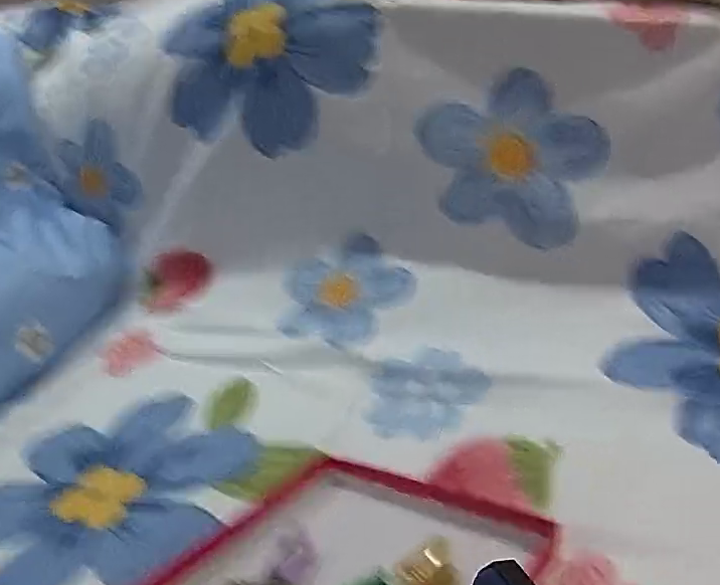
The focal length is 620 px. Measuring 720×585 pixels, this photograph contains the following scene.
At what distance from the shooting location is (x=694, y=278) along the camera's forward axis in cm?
52.9

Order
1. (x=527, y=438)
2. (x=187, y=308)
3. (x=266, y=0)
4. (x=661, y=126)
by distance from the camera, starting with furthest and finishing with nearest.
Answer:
(x=187, y=308) > (x=266, y=0) > (x=661, y=126) > (x=527, y=438)

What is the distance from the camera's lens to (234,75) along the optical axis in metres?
0.66

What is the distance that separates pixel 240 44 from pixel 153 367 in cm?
38.0

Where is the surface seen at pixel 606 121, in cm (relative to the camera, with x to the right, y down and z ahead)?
(24.0, -16.6, 54.5)

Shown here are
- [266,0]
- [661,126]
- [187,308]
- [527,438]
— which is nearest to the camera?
[527,438]

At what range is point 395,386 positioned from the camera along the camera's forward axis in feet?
1.85

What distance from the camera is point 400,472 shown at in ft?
1.44

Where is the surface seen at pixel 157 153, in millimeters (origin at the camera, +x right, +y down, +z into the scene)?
(-247, -181, 743)

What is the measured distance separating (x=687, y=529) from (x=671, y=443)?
0.08 metres

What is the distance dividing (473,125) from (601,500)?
0.36m

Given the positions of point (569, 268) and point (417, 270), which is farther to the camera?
point (417, 270)

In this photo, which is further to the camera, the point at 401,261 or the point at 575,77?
the point at 401,261

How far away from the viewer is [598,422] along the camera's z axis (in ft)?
1.48

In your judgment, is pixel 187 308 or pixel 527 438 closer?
pixel 527 438

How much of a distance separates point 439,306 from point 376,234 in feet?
0.35

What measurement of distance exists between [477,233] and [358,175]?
0.446 ft

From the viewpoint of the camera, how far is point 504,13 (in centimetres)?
54.8

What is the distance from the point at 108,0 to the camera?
97.0cm

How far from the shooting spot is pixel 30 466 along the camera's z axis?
54.0cm

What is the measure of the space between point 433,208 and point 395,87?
0.411 feet

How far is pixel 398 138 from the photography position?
0.61m

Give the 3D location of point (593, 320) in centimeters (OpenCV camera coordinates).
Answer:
(22.1, 1.9, 55.4)
